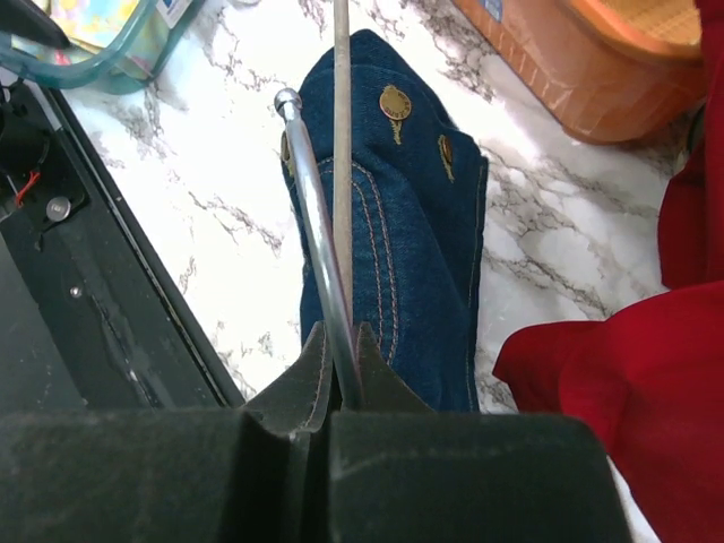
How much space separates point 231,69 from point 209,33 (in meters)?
0.06

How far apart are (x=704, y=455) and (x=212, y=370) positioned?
1.331ft

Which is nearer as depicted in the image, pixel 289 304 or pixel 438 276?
pixel 438 276

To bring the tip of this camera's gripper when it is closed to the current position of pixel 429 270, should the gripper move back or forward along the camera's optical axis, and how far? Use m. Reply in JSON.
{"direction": "forward", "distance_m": 0.056}

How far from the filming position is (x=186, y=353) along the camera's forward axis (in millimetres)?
455

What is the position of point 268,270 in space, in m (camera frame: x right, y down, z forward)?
(-0.099, -0.003, 0.457)

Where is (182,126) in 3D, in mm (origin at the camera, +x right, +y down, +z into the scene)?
(-208, -169, 504)

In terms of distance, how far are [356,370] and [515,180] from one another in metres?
0.38

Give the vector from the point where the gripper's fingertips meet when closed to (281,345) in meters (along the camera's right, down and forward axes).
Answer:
(-0.077, 0.051, 0.292)

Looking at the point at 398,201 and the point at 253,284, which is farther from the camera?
the point at 253,284

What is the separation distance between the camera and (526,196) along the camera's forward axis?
430mm

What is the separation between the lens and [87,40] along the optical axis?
1.569 feet

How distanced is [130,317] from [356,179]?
0.38 metres

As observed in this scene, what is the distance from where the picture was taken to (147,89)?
0.52 m

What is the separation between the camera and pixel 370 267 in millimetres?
191

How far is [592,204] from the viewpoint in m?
0.42

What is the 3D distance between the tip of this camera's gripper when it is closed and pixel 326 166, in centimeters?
8.6

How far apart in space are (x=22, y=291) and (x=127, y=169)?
0.18 metres

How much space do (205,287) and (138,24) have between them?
0.27m

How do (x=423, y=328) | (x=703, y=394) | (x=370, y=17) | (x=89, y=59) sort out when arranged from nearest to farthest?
(x=703, y=394) → (x=423, y=328) → (x=89, y=59) → (x=370, y=17)

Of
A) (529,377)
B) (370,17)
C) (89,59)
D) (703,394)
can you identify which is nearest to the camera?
(703,394)

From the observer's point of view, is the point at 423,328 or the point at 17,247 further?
the point at 17,247

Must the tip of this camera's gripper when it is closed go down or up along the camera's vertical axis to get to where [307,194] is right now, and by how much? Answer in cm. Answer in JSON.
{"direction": "up", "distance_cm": 3.7}

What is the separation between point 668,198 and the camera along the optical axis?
0.35m

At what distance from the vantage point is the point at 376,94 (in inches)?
8.38

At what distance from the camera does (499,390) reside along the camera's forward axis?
0.40m

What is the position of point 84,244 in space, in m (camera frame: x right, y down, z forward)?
(-0.317, -0.033, 0.496)
